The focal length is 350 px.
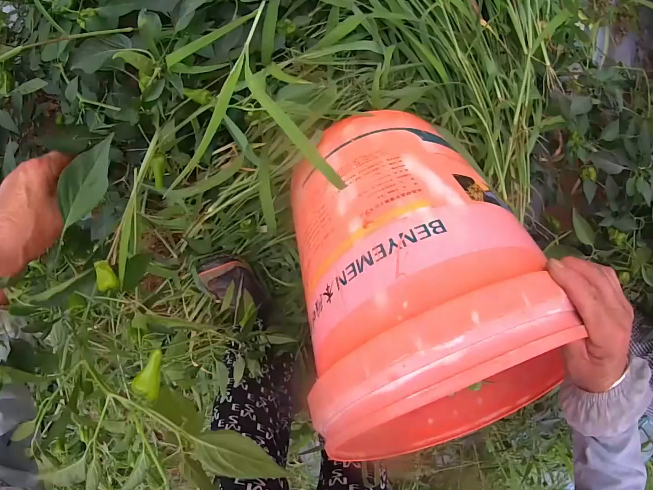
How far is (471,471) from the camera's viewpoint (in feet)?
2.620

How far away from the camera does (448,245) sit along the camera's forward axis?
0.880 feet

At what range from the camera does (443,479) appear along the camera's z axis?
814 millimetres

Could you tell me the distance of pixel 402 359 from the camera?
21.9 centimetres

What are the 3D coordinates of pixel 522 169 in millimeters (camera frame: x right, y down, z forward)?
(280, -108, 436)

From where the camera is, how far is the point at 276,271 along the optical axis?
674 mm

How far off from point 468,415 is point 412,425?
0.085 m

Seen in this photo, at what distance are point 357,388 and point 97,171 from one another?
0.880 ft

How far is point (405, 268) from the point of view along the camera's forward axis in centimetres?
27.0

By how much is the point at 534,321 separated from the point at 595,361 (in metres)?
0.078

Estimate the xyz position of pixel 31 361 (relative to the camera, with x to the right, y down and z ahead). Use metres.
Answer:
(-0.221, 0.086, 0.182)

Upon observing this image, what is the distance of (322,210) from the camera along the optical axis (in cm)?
38.0

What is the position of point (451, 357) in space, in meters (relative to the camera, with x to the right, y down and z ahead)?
(0.081, 0.071, 0.208)

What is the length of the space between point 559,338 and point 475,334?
6.7 cm

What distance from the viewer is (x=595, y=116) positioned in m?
0.382

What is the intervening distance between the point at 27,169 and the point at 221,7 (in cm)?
27.2

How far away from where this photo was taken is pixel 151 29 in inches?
9.05
